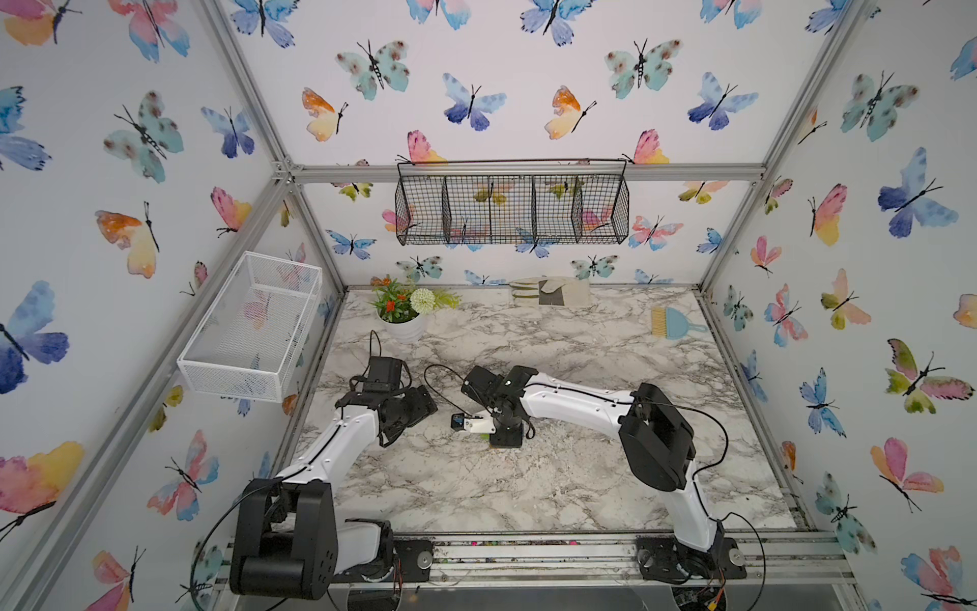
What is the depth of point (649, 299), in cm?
120.6
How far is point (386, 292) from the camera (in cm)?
98.4
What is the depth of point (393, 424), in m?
0.75
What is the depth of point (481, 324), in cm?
114.2
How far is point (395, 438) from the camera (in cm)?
78.8
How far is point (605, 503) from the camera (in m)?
0.83
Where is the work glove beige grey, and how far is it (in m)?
(568, 291), 1.226 m
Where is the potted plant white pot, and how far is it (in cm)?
(412, 329), 104.7 cm
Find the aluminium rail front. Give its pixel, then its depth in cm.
(613, 556), 76.5 cm
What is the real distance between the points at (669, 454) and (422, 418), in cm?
48.5
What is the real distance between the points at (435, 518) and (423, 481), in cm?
8.2
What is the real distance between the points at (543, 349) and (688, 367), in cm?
39.7
